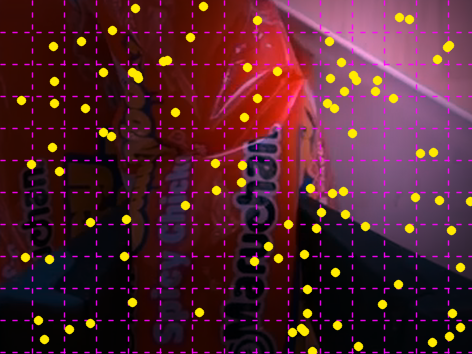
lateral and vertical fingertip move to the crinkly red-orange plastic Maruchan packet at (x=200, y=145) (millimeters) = left: 5 and up: 24
